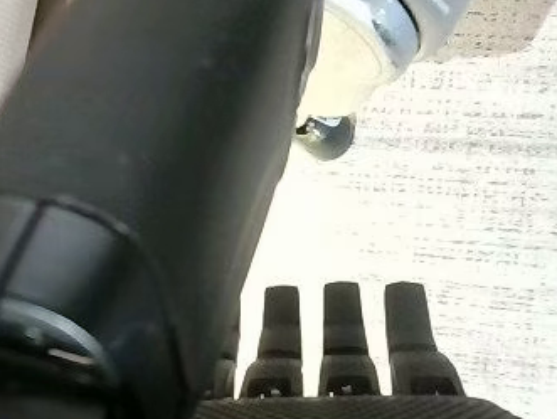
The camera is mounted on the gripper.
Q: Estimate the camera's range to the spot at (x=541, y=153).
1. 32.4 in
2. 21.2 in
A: 2
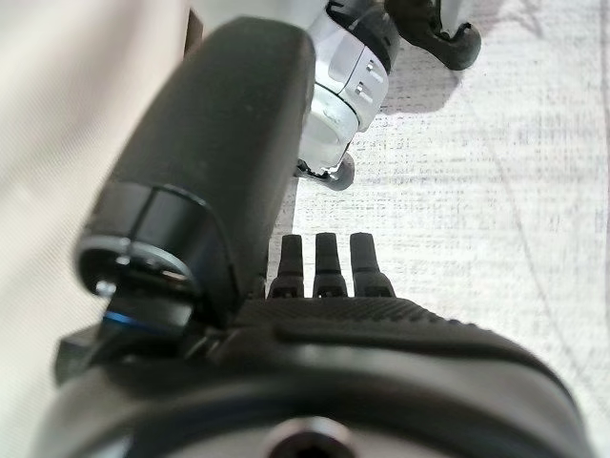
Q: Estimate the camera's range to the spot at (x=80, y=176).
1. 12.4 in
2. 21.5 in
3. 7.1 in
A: 1
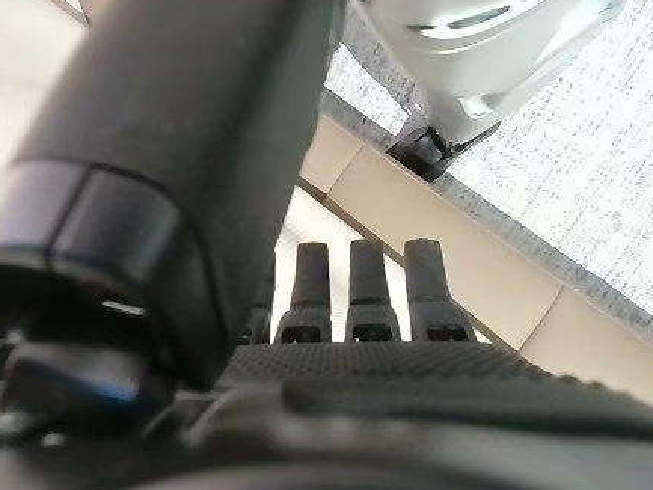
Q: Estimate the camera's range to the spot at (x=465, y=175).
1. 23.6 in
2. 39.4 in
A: 1
